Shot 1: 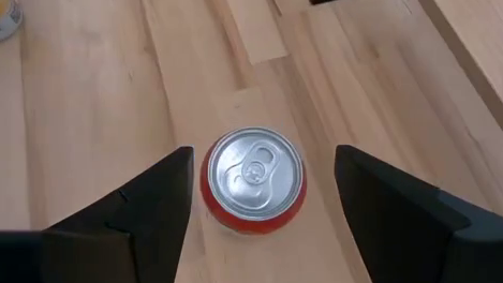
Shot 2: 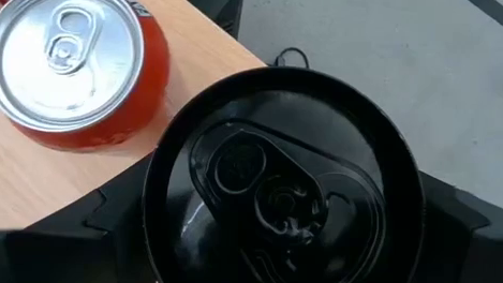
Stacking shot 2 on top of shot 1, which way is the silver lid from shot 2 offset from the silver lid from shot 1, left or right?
left
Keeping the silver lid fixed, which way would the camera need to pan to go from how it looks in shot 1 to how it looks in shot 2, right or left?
right
